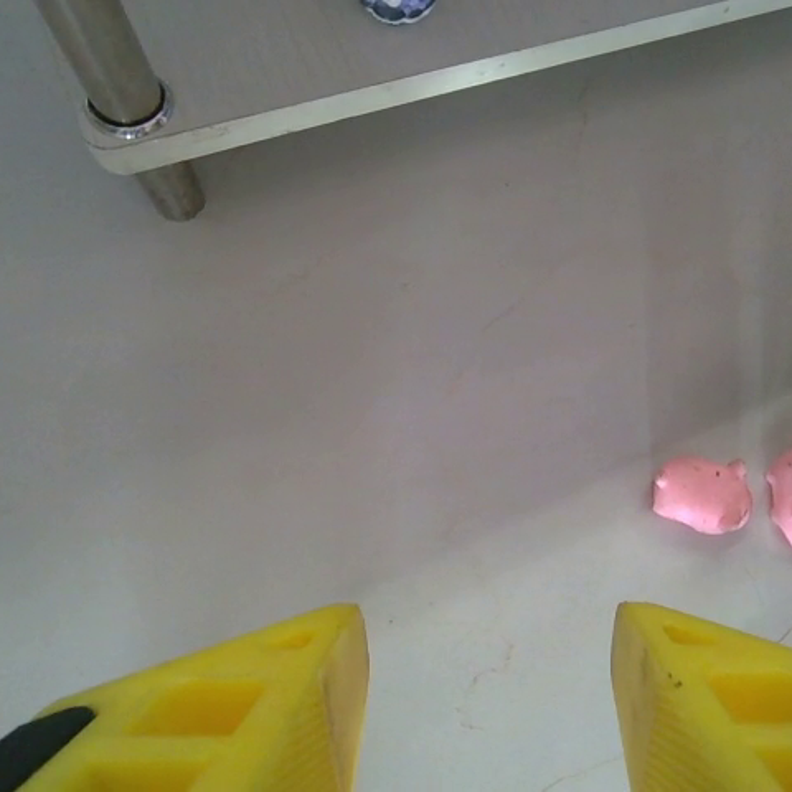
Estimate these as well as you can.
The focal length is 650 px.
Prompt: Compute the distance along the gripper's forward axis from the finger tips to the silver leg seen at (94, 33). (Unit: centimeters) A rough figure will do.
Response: 16 cm

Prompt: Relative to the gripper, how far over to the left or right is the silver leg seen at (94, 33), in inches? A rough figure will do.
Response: 5 in left

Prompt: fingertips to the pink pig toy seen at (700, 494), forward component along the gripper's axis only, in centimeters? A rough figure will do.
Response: 16 cm

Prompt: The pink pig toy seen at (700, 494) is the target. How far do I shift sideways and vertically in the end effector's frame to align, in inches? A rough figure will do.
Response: 4 in right and 3 in down

